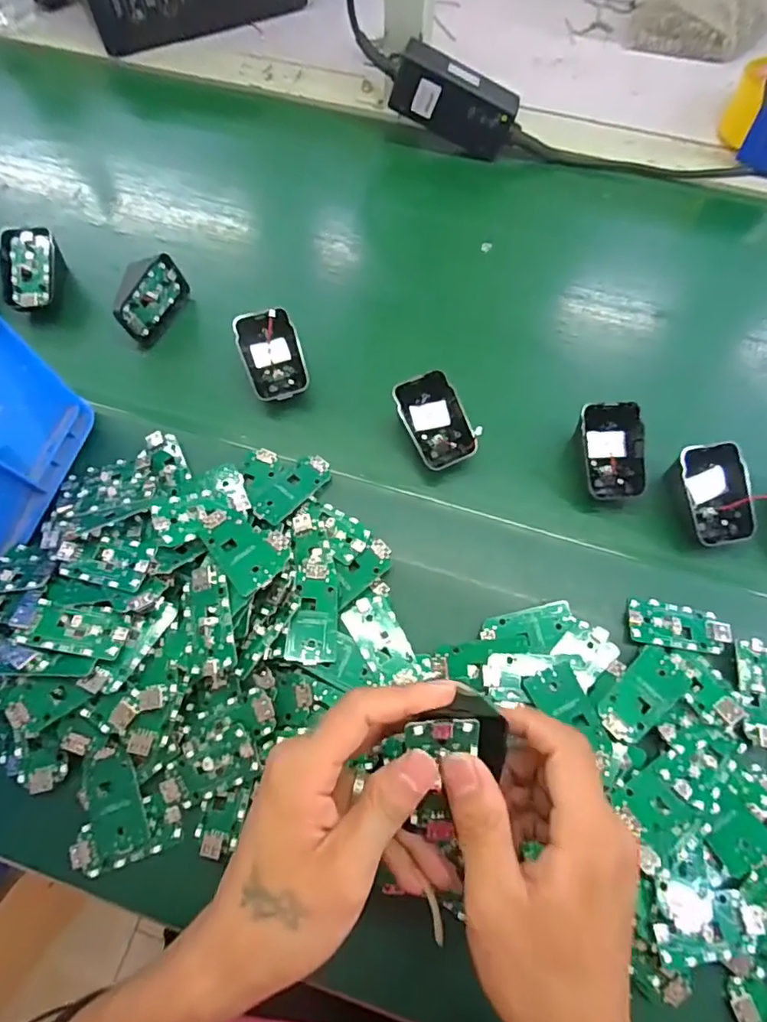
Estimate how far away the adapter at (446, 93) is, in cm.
51.0
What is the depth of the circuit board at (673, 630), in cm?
36.4
